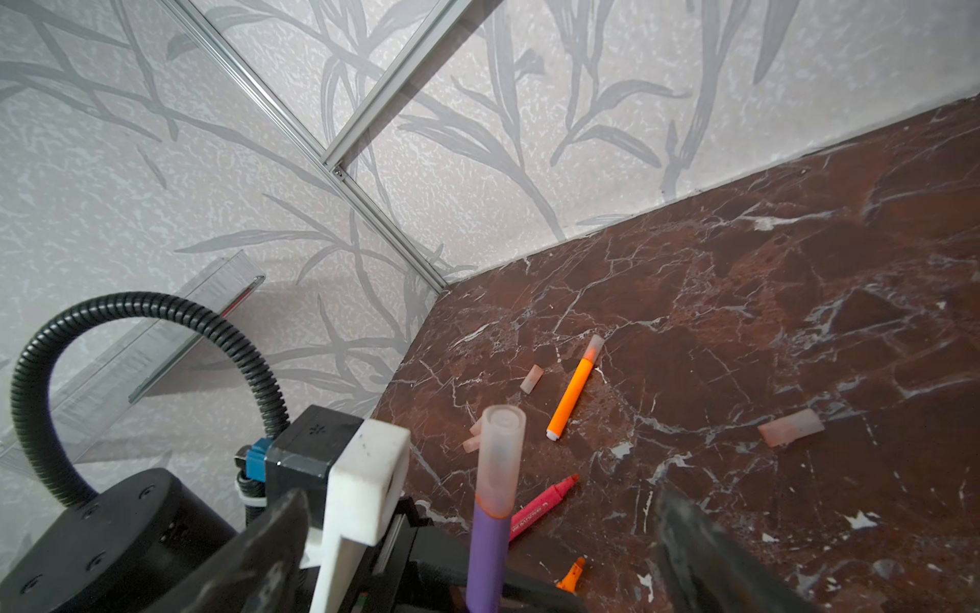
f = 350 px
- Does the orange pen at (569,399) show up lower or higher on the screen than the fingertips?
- Higher.
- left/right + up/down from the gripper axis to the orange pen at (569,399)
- Right: 112mm, then down: 181mm.
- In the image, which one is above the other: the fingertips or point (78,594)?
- The fingertips.
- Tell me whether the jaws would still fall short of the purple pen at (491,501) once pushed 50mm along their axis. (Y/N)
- N.
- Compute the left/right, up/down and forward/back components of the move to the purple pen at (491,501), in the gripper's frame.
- Right: 7mm, then down: 29mm, then forward: 22mm.
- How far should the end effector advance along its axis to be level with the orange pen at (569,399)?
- Approximately 252mm.
